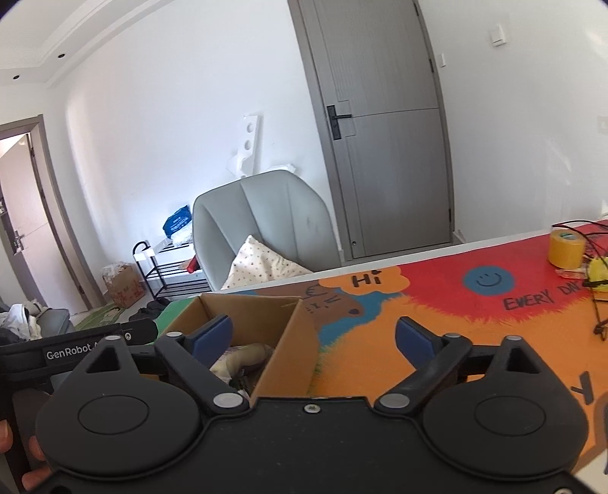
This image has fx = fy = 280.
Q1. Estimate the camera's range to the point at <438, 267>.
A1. about 47.2 cm

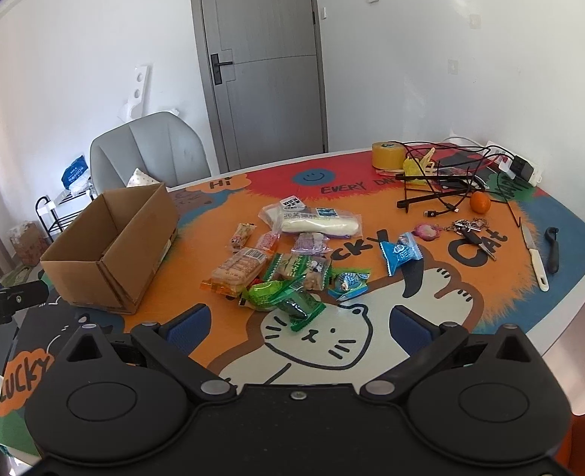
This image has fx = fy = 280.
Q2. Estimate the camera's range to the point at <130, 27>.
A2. about 124.8 cm

